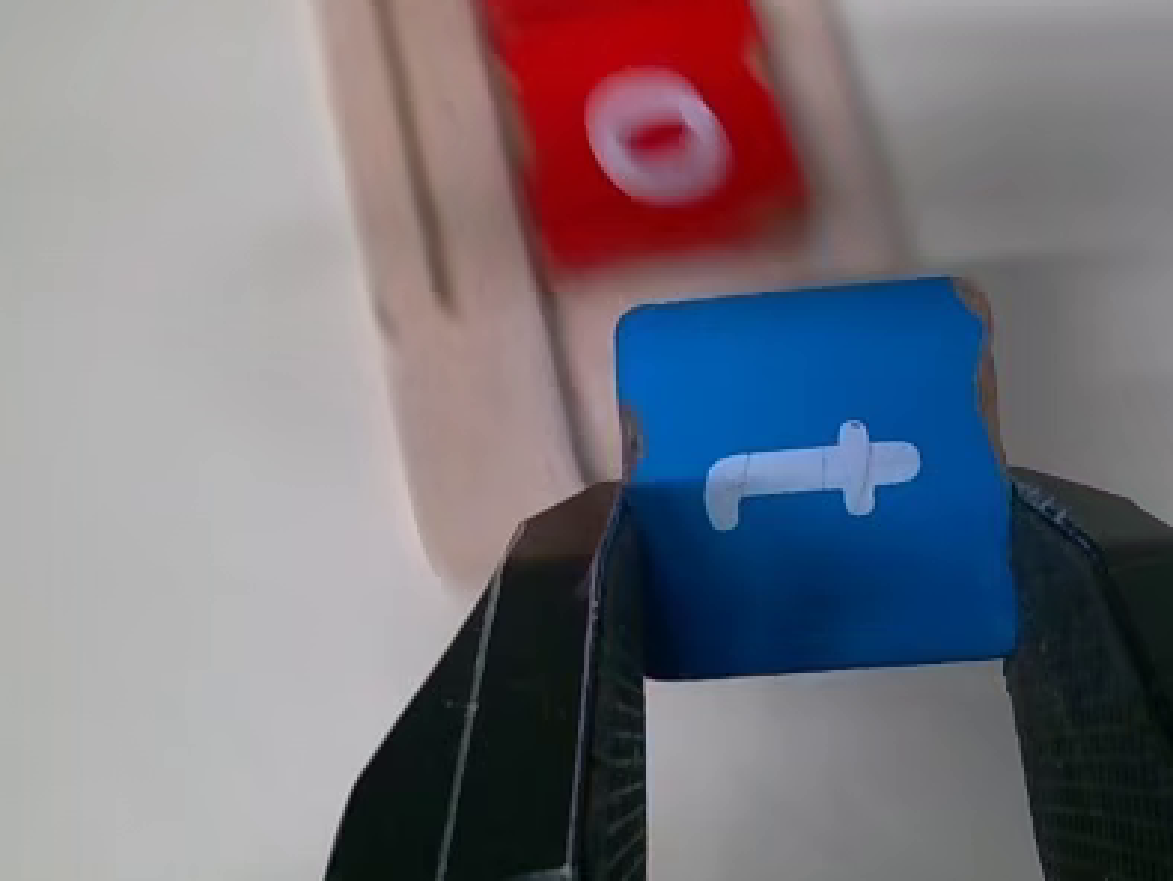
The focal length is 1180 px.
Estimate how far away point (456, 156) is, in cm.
14.8
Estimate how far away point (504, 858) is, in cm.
6.0
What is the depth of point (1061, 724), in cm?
8.0
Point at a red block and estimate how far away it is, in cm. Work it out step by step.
Position in the image: (656, 150)
Endpoints: (522, 151), (777, 109)
Size in pixels = √((777 − 522)² + (151 − 109)²) = 258 px
Actual size ≈ 3.2 cm
Distance from the camera = focal length × actual size / size in pixels = 1180 × 3.2 / 258 = 14.6 cm
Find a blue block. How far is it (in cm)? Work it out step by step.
Position in the image: (817, 495)
Endpoints: (802, 294), (830, 668)
Size in pixels = √((830 − 802)² + (668 − 294)²) = 375 px
Actual size ≈ 3.1 cm
Distance from the camera = focal length × actual size / size in pixels = 1180 × 3.1 / 375 = 9.8 cm
